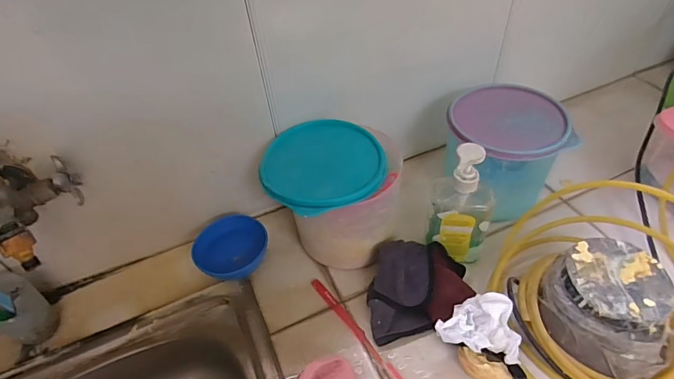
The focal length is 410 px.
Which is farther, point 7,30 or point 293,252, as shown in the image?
point 293,252

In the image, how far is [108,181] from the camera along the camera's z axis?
548mm

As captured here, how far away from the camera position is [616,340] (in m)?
0.421

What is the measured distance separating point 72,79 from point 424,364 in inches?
21.35

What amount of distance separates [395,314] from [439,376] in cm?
8.9

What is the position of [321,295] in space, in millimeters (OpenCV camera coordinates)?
(-21, 149, 571)

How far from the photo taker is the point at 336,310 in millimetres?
554

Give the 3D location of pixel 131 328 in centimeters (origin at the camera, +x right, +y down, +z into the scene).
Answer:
(-28.8, 19.4, 56.8)

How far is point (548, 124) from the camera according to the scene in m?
0.561

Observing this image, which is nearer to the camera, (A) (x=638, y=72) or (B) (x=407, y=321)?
(B) (x=407, y=321)

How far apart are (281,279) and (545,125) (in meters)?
0.434

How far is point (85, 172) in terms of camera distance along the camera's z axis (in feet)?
1.705

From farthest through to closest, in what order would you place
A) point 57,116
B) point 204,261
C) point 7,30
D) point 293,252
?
point 293,252 > point 204,261 > point 57,116 > point 7,30

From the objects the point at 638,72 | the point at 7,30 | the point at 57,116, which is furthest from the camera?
the point at 638,72

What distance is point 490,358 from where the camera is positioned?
48.8 centimetres

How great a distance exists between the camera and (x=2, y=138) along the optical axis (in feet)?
1.452

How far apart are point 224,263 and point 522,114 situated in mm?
474

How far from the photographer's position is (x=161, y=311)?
0.582 metres

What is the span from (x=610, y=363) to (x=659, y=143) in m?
0.354

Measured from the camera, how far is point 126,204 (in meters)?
0.586

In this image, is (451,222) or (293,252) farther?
(293,252)

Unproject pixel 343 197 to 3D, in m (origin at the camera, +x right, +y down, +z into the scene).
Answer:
(0.008, 0.010, 0.496)

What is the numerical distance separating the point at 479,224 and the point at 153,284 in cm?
48.1
